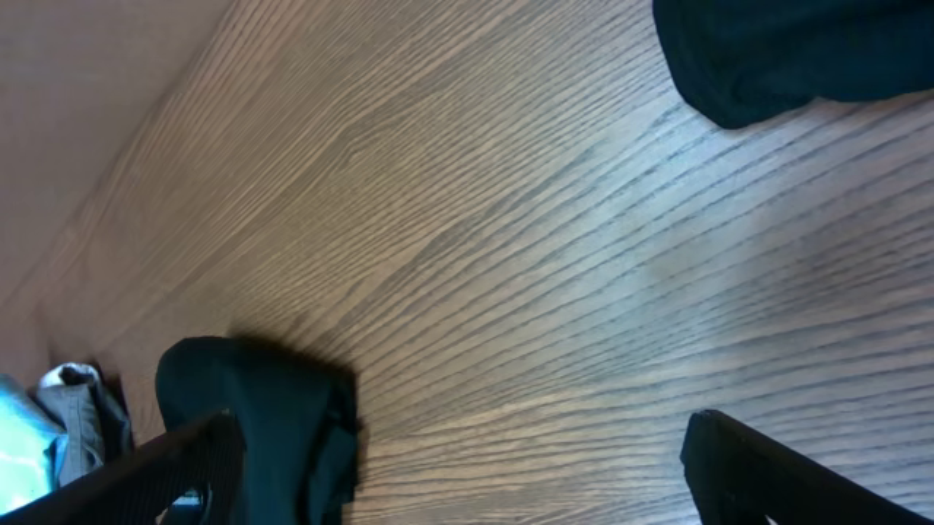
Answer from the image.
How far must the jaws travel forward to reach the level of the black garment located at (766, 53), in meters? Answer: 0.135m
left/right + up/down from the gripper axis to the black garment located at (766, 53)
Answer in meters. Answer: Right by 0.121m / up by 0.069m
